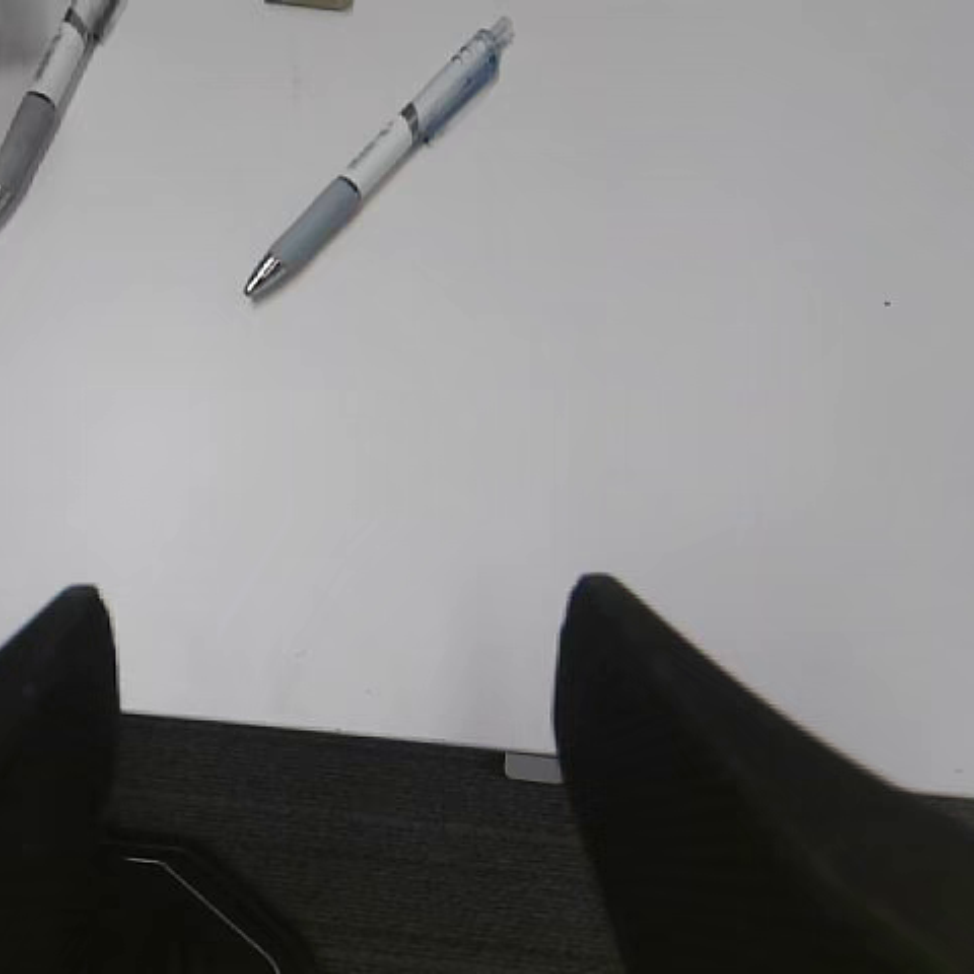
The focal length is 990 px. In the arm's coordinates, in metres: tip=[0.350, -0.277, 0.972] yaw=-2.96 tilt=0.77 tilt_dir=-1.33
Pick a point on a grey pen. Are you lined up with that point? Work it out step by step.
Grey pen: at (475, 65)
Where the gripper would land if it went straight down: (367, 743)
Gap right in the image ≈ 0.043 m
Gap up in the image ≈ 0.236 m
Image right, in the arm's axes = (cos(yaw), sin(yaw)) = (cos(-2.96), sin(-2.96)) = (-0.984, -0.181)
Image up, in the arm's axes = (-sin(yaw), cos(yaw)) = (0.181, -0.984)
Move = gap right × image right + gap up × image up = 0.043 × (-0.984, -0.181) + 0.236 × (0.181, -0.984) = (0.000, -0.240) m
Target = tip + move = (0.350, -0.277) + (0.000, -0.240) = (0.350, -0.517) m
Length of the move = √(0.000² + (-0.240)²) = 0.240 m
Lined up (within 0.02 m)? 0.240 ≥ 0.02, so no
